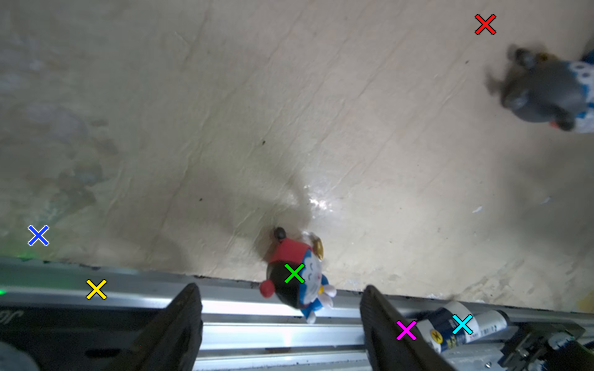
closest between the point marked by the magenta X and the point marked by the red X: The point marked by the magenta X.
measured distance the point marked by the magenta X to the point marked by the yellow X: 134 millimetres.
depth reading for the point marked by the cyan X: 177 millimetres.
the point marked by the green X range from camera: 97 millimetres.
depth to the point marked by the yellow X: 99 millimetres.
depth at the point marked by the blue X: 84 millimetres.
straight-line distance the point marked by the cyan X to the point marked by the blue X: 285 millimetres.
